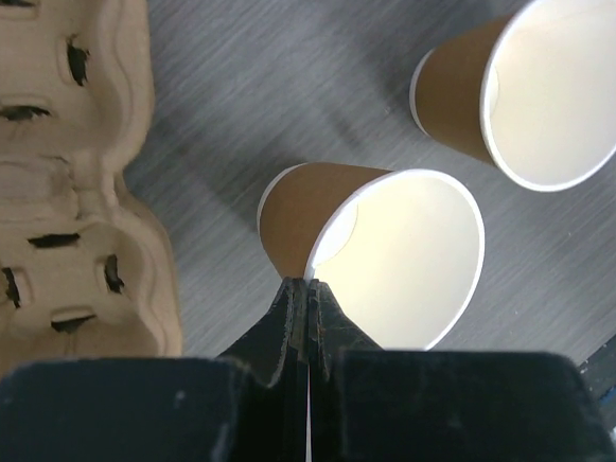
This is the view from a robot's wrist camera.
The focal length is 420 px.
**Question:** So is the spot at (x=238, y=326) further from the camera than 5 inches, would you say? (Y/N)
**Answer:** Y

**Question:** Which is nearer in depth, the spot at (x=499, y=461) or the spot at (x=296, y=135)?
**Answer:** the spot at (x=499, y=461)

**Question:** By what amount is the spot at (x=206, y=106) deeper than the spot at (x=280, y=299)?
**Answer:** 4.4 inches

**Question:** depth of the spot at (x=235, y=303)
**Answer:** 10.7 inches

